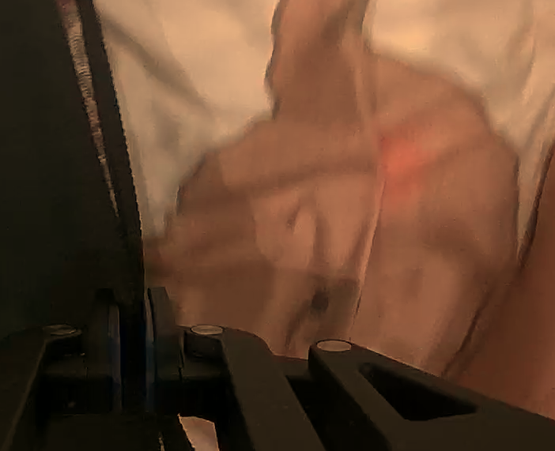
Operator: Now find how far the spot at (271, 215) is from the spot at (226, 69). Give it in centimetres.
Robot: 5.8 cm
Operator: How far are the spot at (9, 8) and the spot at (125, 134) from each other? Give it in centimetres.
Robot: 6.9 cm
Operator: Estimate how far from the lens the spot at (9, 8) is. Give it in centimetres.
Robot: 18.7 cm
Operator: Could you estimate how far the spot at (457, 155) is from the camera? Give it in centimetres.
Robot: 20.9 cm
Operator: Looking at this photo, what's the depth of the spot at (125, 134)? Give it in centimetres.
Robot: 22.6 cm
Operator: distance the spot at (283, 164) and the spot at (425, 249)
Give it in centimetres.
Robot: 6.3 cm
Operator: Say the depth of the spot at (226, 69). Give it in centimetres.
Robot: 21.7 cm
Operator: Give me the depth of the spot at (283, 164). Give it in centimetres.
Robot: 21.8 cm
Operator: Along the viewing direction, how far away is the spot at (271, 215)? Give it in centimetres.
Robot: 22.2 cm
